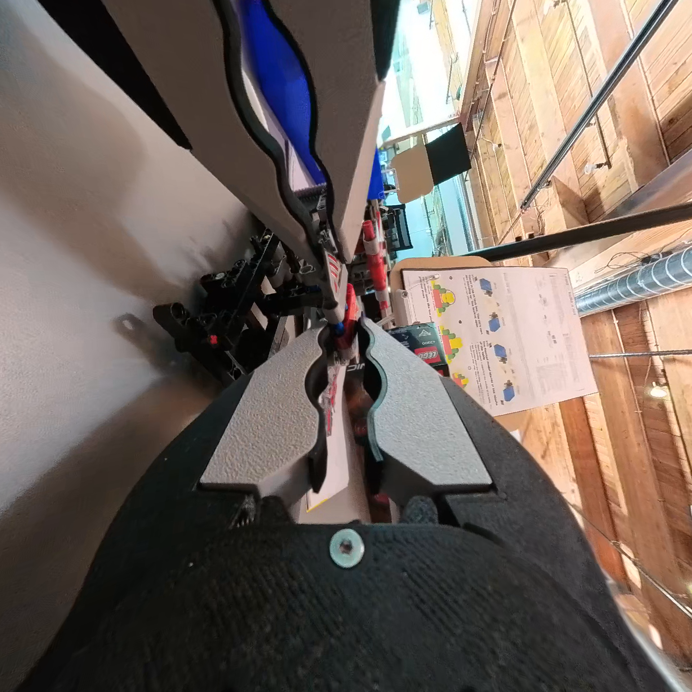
[request] What's the distance from my viewpoint to point 27,228? [m]
[reply] 0.08 m
[request] Who is nearer to the camera, point 669,94 or point 379,29?
[reply] point 379,29
[request] Point 270,238 is how far from the camera? [m]
[reply] 0.17 m
[request] How far from the camera would you say point 582,522 is? [m]
[reply] 4.77 m
[request] Depth of point 536,53 from the viewer? [m]
[reply] 4.17 m
